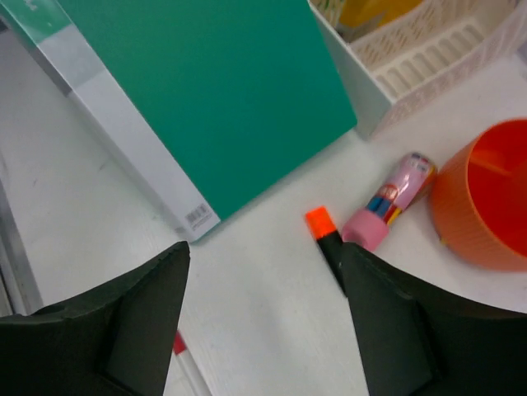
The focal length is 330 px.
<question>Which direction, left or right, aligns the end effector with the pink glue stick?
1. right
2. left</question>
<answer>1</answer>
